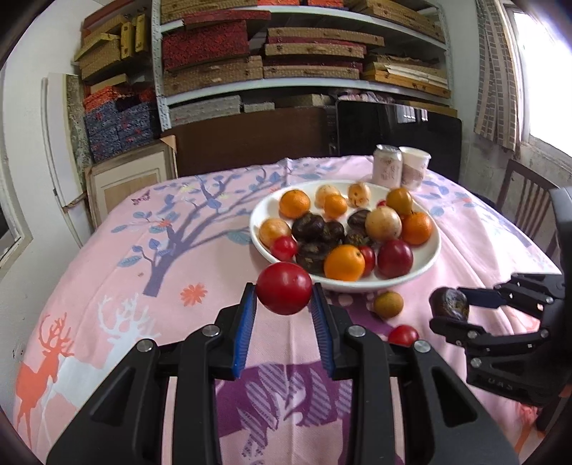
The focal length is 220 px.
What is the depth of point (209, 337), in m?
0.070
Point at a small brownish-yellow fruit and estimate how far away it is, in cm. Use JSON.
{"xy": [388, 304], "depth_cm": 17.5}
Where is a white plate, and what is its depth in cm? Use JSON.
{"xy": [425, 254], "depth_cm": 22.8}
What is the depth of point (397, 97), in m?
1.096
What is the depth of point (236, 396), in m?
0.134
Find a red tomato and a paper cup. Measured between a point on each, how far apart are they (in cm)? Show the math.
Red tomato: pixel (282, 284), depth ≈ 11.0 cm
Paper cup: pixel (415, 160), depth ≈ 37.7 cm
Offset across the image ≈ 33.0 cm
Depth offset = 37.7 − 11.0 = 26.7 cm
Straight-line distance = √(offset across the image² + depth offset²) = √(33.0² + 26.7²) = 42.4 cm
